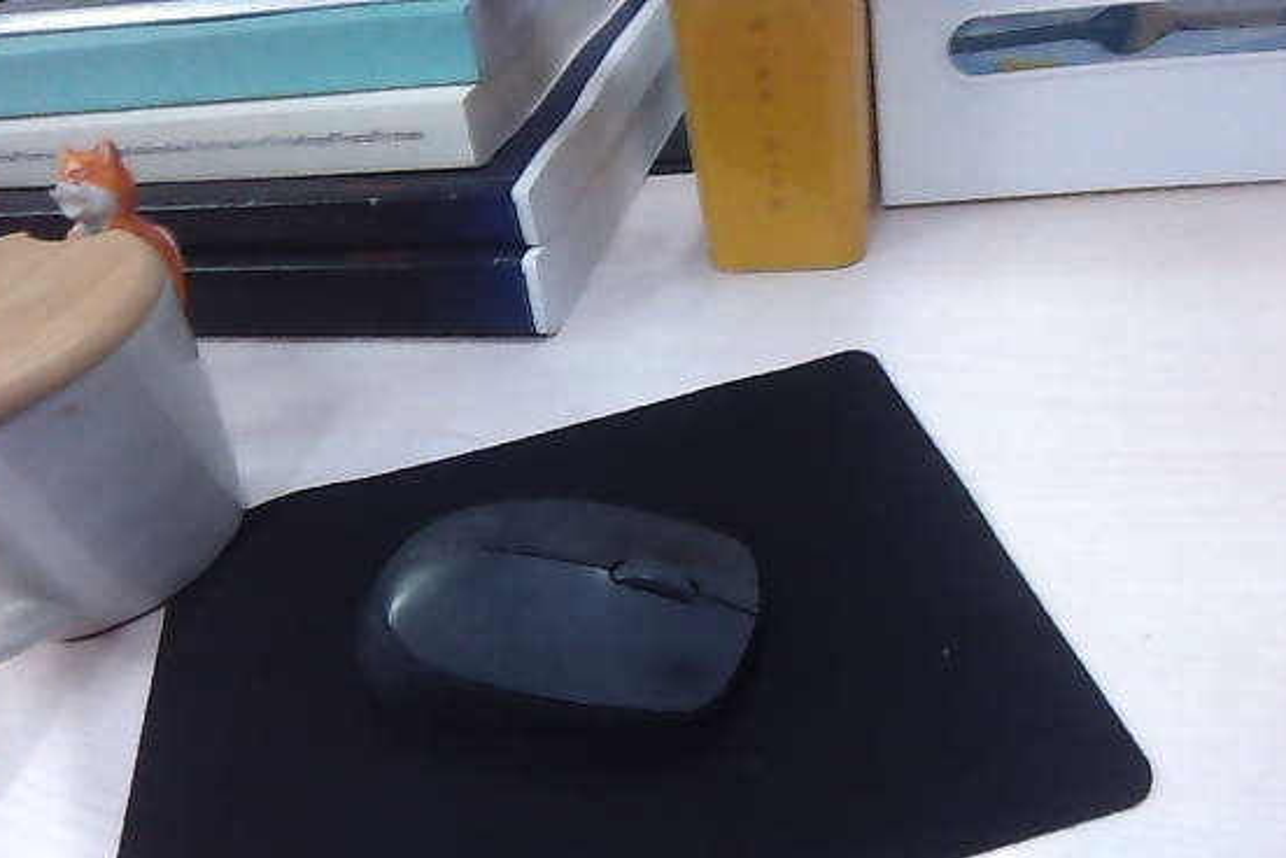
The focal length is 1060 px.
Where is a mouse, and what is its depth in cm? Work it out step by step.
Position in the image: (539, 607)
Opposite edges: (362, 612), (758, 612)
Apparent size = 758 − 362 = 396 px
Real size ≈ 9.3 cm
Depth = focal length × real size / apparent size = 1060 × 9.3 / 396 = 24.9 cm
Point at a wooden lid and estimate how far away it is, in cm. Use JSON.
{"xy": [57, 301], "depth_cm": 26.7}
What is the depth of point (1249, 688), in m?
0.235
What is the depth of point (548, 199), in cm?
37.7
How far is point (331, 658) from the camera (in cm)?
27.9
